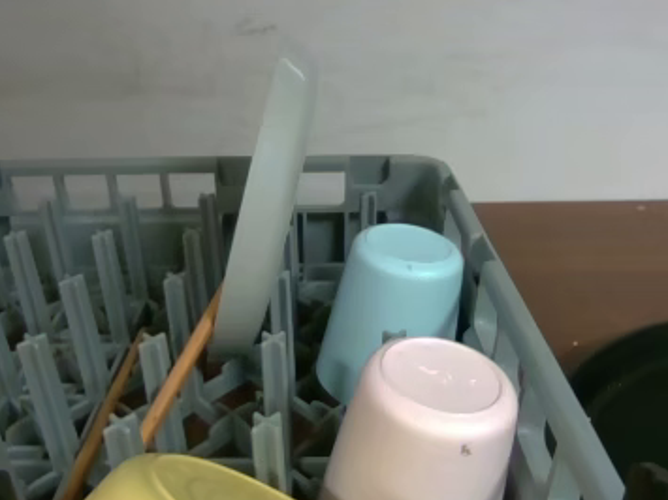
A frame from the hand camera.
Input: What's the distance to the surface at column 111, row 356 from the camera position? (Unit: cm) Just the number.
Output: 38.5
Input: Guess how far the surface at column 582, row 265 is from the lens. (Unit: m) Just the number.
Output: 0.520
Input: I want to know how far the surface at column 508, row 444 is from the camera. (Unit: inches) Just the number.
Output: 8.3
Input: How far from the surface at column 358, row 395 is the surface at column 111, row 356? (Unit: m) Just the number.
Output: 0.226
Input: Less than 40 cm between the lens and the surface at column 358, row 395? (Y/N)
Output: Y.
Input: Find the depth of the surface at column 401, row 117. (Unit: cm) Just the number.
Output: 59.5
